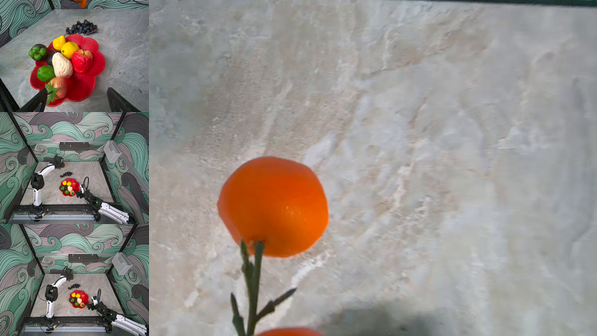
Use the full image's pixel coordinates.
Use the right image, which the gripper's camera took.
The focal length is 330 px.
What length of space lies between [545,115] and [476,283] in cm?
15.8

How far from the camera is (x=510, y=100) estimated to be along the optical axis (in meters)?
0.33

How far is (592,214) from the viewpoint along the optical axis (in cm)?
33.8

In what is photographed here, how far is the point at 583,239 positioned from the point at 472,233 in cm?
10.3

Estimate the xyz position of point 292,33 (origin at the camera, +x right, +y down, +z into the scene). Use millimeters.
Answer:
(-65, -102, 258)

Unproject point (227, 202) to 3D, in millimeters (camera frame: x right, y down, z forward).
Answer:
(-55, 12, 114)

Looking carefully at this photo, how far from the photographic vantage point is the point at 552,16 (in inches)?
14.81

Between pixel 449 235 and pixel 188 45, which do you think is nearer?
pixel 188 45

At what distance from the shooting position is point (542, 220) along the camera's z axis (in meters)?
0.32

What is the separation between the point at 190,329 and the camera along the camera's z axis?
0.18 m

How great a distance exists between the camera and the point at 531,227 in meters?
0.31

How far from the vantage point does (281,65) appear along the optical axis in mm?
248

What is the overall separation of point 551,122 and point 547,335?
166mm

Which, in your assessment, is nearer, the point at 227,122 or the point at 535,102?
the point at 227,122

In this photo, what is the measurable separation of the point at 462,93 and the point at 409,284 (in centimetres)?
15.9

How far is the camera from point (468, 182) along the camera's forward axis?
0.966 ft

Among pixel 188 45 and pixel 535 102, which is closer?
pixel 188 45
